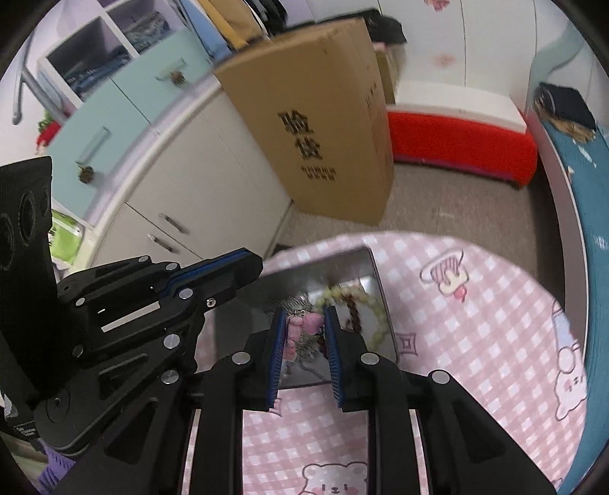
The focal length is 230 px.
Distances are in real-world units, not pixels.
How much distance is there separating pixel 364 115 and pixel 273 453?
0.773m

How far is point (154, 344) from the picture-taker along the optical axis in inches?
2.77

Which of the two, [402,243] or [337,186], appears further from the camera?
[337,186]

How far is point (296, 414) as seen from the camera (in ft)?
0.630

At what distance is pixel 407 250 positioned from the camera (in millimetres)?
228

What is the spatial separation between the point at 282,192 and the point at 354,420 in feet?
3.453

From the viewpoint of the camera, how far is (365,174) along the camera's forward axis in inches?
31.54

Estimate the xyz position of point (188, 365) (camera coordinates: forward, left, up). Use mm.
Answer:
(74, 45, -42)

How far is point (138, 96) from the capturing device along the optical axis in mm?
467

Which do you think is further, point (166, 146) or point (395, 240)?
point (166, 146)

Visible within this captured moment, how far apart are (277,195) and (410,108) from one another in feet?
2.456

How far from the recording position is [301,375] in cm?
20.8

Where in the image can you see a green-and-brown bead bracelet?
(366, 300)

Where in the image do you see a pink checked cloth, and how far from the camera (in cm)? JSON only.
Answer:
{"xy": [475, 323], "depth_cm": 17.0}

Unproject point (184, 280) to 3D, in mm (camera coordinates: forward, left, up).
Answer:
(107, 62, -13)

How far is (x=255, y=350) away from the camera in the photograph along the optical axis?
88 millimetres

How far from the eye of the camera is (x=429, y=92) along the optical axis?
0.808 m

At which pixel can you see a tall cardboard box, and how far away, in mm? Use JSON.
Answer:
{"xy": [324, 125], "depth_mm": 658}

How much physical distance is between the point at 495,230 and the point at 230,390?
1.182 meters

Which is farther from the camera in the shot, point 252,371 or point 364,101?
point 364,101

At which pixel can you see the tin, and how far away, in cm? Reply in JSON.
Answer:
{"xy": [365, 266], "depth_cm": 20.3}
